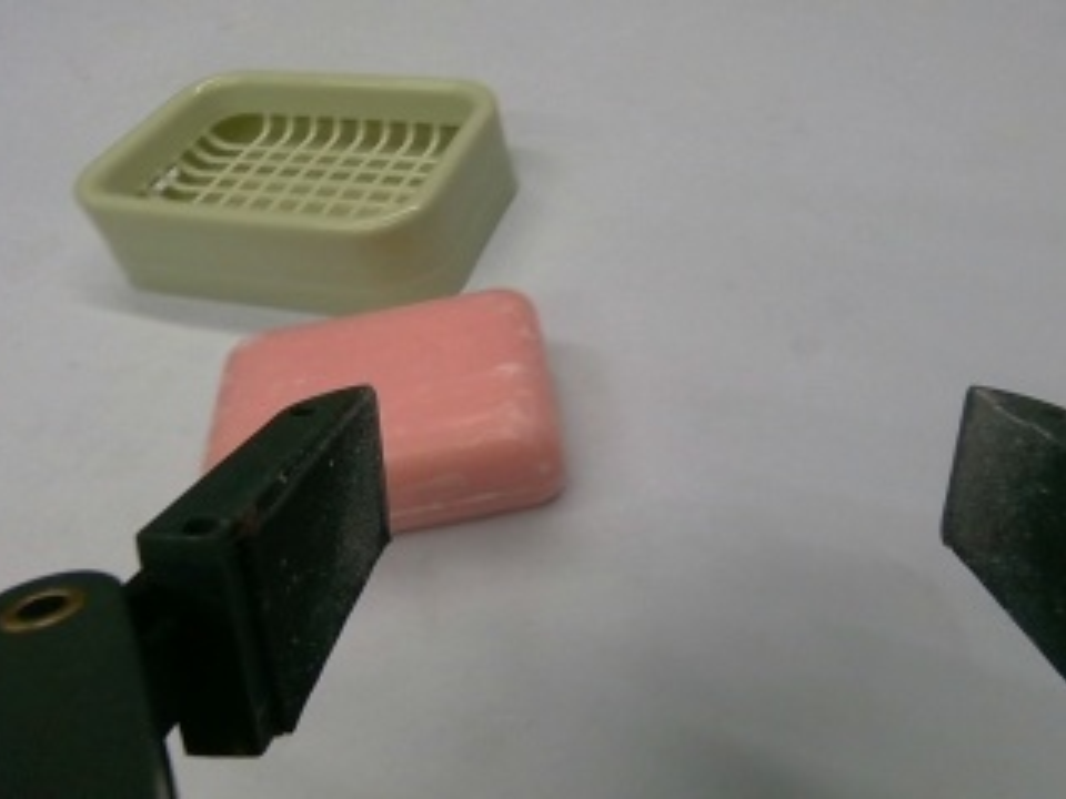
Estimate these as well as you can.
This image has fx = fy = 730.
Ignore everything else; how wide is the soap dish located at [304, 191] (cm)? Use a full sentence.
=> In reality, the soap dish located at [304, 191] is 13.1 centimetres wide.
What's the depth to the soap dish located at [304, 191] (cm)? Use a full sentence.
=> Seen from the camera, the soap dish located at [304, 191] lies at a depth of 24.2 centimetres.
